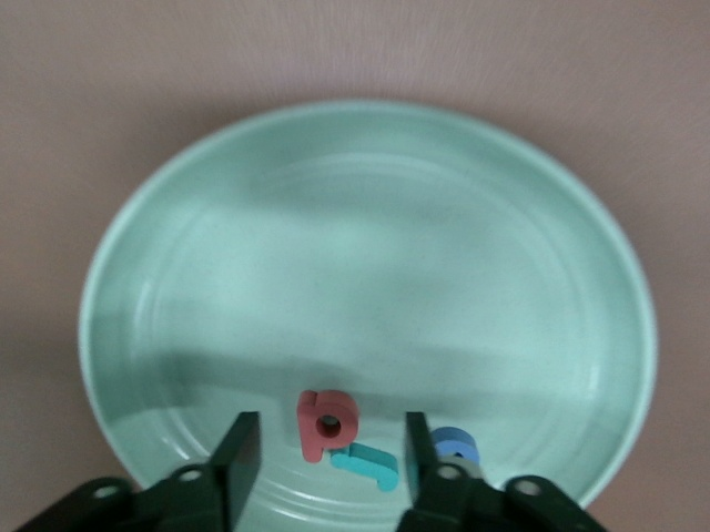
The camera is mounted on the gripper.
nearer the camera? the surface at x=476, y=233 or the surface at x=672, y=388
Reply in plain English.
Of the two, the surface at x=476, y=233 and the surface at x=672, y=388, the one nearest the camera is the surface at x=476, y=233.
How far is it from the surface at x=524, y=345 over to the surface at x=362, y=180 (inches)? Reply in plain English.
The surface at x=362, y=180 lies at a distance from the surface at x=524, y=345 of about 3.3 inches.
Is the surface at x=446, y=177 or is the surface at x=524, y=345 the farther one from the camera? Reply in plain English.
Of the surface at x=446, y=177 and the surface at x=524, y=345, the more distant from the viewpoint is the surface at x=524, y=345.
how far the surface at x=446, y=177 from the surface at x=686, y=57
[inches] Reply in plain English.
The segment joining the surface at x=446, y=177 and the surface at x=686, y=57 has a length of 3.1 inches.
